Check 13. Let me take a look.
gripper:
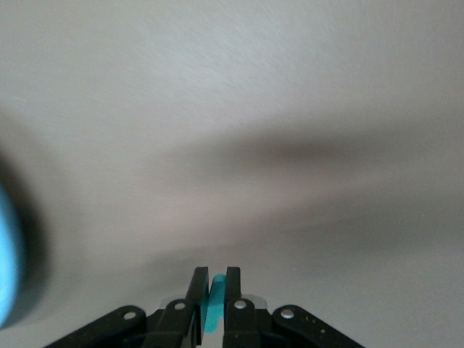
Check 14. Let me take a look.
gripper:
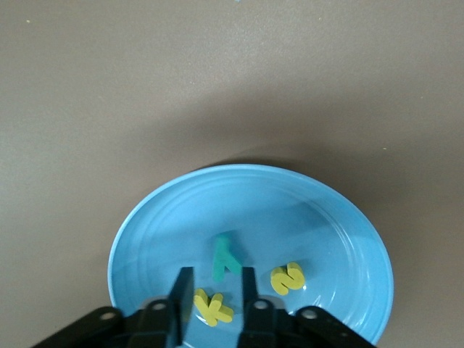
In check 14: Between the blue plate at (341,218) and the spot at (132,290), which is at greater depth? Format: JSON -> {"answer": "spot at (132,290)"}
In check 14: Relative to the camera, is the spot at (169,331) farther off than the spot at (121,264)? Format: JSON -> {"answer": false}
